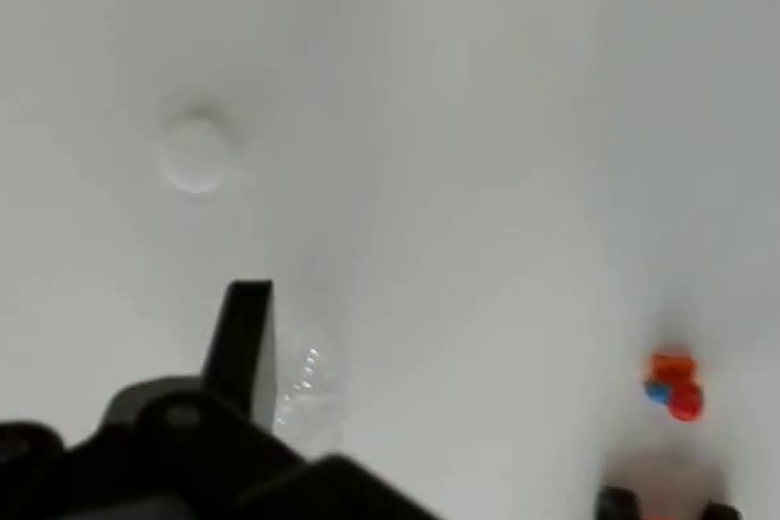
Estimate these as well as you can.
What's the white cap's width?
A. 2.4 inches
B. 1.2 inches
C. 4.7 inches
Answer:
B. 1.2 inches
